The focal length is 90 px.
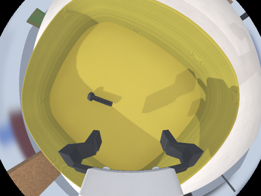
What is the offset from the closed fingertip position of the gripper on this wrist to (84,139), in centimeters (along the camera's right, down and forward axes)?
(-9.1, 3.4, 4.8)

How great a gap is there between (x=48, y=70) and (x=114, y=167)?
0.24m

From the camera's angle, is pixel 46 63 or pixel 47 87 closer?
pixel 46 63

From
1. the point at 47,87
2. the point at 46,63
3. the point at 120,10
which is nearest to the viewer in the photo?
the point at 120,10

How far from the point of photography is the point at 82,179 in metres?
0.09

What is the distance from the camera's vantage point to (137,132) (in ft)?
0.45

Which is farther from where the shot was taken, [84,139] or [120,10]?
[84,139]

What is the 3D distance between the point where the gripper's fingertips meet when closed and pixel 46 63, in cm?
19.0

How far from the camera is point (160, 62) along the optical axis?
12.4 centimetres

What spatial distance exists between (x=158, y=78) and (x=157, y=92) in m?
0.02

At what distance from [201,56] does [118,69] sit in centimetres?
11.7

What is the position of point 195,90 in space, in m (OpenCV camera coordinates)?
(0.107, -0.011, 0.121)

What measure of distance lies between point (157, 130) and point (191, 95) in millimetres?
78

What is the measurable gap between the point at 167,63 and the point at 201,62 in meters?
0.05

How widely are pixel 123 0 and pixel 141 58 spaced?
0.293 ft

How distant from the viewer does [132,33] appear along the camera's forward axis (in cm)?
12.4

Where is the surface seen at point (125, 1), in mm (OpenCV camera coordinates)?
(-6, -112, 61)

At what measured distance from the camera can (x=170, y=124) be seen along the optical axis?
0.424 feet

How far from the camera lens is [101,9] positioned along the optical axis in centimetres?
9.1

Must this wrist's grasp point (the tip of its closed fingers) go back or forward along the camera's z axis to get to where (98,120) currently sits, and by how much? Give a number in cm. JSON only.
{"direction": "forward", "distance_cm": 4.1}

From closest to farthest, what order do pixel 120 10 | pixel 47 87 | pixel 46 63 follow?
pixel 120 10 < pixel 46 63 < pixel 47 87

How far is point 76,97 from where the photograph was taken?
0.14m

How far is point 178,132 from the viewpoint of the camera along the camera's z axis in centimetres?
12.8

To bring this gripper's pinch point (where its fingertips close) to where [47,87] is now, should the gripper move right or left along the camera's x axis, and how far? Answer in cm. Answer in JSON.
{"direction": "left", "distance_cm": 18.3}

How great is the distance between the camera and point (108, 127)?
0.14 metres

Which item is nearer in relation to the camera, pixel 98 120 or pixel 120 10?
pixel 120 10

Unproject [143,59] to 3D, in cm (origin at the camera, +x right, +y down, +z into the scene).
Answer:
(2.0, -5.8, 12.6)
